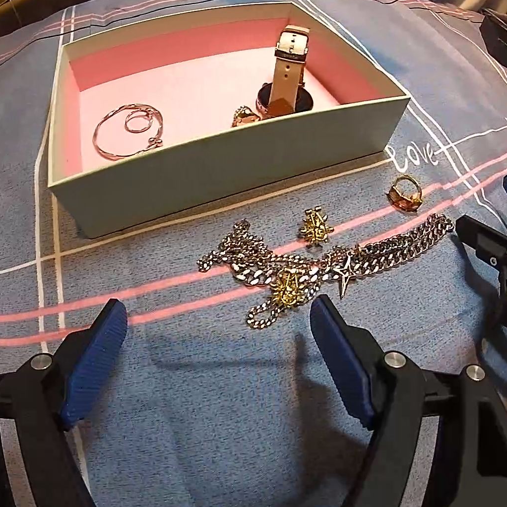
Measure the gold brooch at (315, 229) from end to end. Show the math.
Real size ~ 1.9 cm
Edges: (305, 211), (322, 242)
Apparent size = sqrt((322 - 305)**2 + (242 - 211)**2) = 35 px
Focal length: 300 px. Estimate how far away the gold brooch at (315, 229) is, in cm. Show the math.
Distance = focal length * real size / apparent size = 300 * 1.9 / 35 = 16.3 cm
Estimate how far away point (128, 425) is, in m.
0.11
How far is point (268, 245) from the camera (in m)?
0.15
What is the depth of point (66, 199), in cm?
12.3
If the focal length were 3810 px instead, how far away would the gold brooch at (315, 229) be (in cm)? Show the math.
Distance = focal length * real size / apparent size = 3810 * 1.9 / 35 = 206.8 cm
